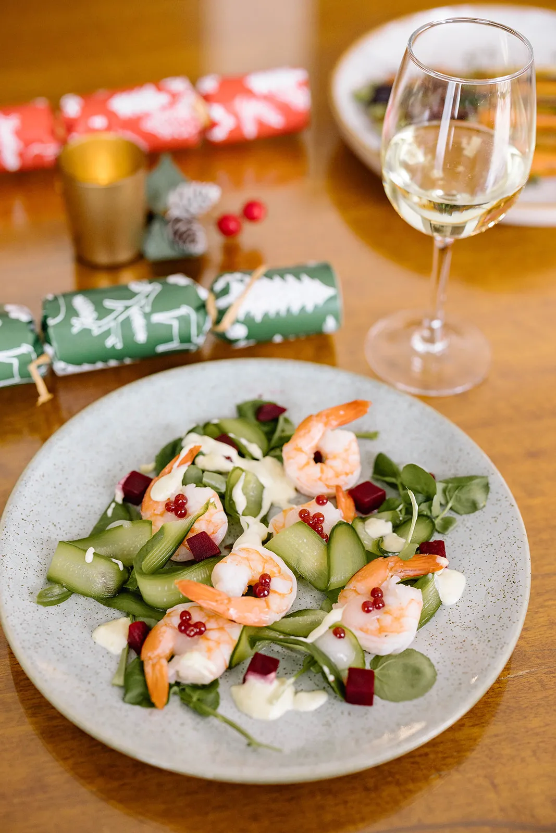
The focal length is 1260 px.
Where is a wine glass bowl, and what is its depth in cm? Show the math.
Location: (452, 181)
Endpoints: (422, 391), (475, 21)
Size in the image = √((475 - 422)² + (391 - 21)²) = 374 px
True size ≈ 19.5 cm
Depth = focal length × true size / size in the image = 1260 × 19.5 / 374 = 65.7 cm
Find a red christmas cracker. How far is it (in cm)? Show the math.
Location: (140, 113)
Endpoints: (62, 112), (207, 115)
Size in the image = √((207 - 62)² + (115 - 112)²) = 145 px
True size ≈ 9.7 cm
Depth = focal length × true size / size in the image = 1260 × 9.7 / 145 = 84.3 cm
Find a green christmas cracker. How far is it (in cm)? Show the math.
Location: (124, 323)
Endpoints: (44, 338), (204, 308)
Size in the image = √((204 - 44)² + (338 - 308)²) = 163 px
True size ≈ 9.1 cm
Depth = focal length × true size / size in the image = 1260 × 9.1 / 163 = 70.3 cm
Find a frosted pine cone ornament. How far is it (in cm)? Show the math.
Location: (193, 199)
Endpoints: (168, 206), (221, 190)
Size in the image = √((221 - 168)² + (206 - 190)²) = 55 px
True size ≈ 3.5 cm
Depth = focal length × true size / size in the image = 1260 × 3.5 / 55 = 80.2 cm
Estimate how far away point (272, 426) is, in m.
0.67
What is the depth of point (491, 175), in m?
0.65
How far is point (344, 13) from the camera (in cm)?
101.5
